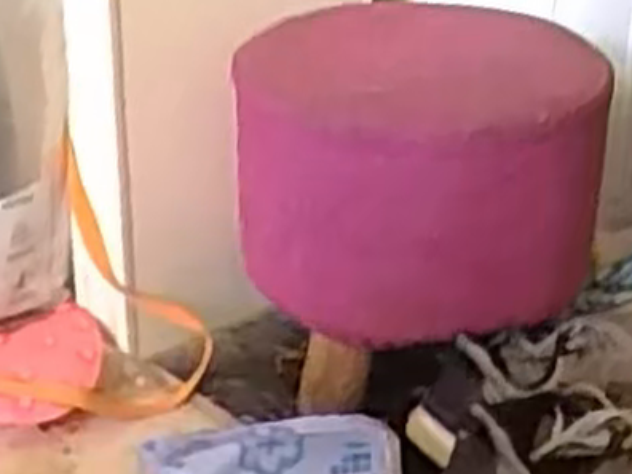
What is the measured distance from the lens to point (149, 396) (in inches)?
41.56

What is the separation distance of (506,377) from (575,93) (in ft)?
0.692

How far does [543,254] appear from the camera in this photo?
2.943 ft

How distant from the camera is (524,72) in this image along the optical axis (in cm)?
90.7

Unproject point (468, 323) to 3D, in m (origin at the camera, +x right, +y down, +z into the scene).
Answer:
(0.109, 0.062, 0.911)

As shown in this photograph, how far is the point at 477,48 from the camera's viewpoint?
0.967 metres

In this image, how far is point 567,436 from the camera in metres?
0.843

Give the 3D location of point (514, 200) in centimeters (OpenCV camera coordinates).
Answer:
(13.2, -2.4, 84.0)

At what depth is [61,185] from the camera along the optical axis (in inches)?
40.62

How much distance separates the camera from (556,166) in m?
0.851

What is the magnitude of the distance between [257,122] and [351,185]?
13.8 centimetres

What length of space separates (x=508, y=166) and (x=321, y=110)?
0.502 feet

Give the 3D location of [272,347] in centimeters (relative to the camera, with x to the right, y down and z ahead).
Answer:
(-3.7, 9.3, 109.6)

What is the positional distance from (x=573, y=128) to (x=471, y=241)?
104 millimetres

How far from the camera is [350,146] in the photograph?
34.23 inches

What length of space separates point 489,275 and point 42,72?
36.5 cm

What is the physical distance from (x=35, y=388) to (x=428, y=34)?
408 millimetres

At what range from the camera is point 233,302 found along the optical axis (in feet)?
3.688
